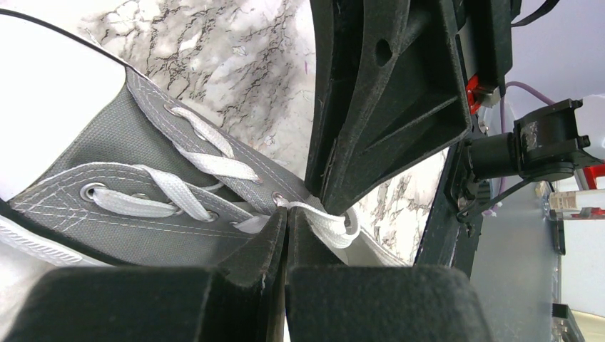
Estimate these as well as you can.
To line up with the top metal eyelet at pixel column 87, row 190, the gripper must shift left.
